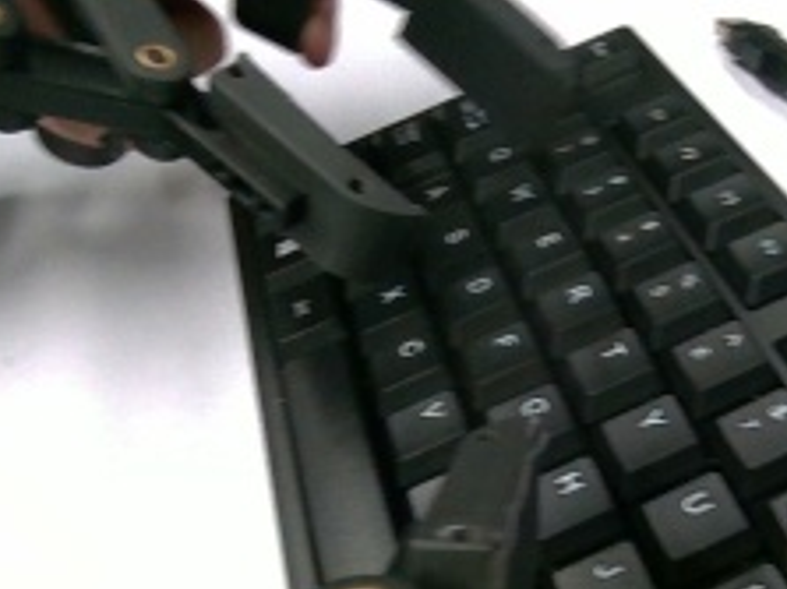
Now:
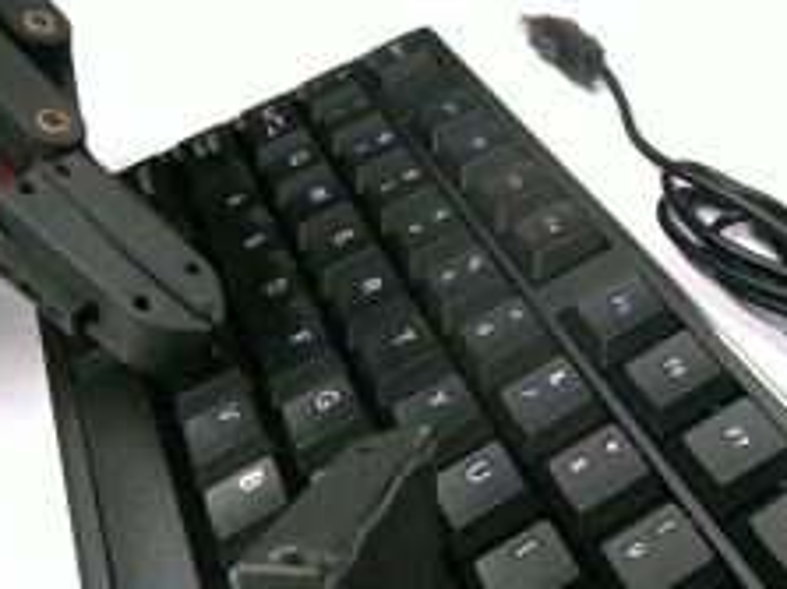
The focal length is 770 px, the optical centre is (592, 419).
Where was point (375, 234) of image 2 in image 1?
[580, 240]
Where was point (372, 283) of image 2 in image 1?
[579, 291]
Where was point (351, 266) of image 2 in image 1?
[556, 270]
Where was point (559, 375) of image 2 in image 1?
[783, 409]
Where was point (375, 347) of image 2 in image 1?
[583, 359]
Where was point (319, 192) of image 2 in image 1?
[521, 191]
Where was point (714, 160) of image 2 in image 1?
out of view
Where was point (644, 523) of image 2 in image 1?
out of view
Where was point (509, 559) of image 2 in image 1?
out of view
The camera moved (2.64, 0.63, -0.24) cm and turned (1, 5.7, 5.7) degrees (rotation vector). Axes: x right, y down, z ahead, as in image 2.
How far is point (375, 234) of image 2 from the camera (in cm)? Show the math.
Same point in image 1: (580, 240)
Lens distortion: small
With the camera's turn undone = (580, 240) rotated by (-1, -5.7, -5.7) degrees = (486, 259)
Disparity in x = 486 - 375 = 111 px
Pixels from centre = 486 - 592 = -106 px
Depth = (focal length · move right - pixels from centre · move ahead) / disparity = (770 · 2.64 - (-106) · (-0.24)) / 111 = (2032.8 - 25.44) / 111 = 2007.36 / 111 = 18.1 cm
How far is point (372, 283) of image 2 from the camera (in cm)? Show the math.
Same point in image 1: (579, 291)
Lens distortion: small
With the camera's turn undone = (579, 291) rotated by (-1, -5.7, -5.7) degrees = (490, 310)
Disparity in x = 490 - 372 = 118 px
Pixels from centre = 490 - 592 = -102 px
Depth = (focal length · move right - pixels from centre · move ahead) / disparity = (770 · 2.64 - (-102) · (-0.24)) / 118 = (2032.8 - 24.48) / 118 = 2008.32 / 118 = 17.0 cm
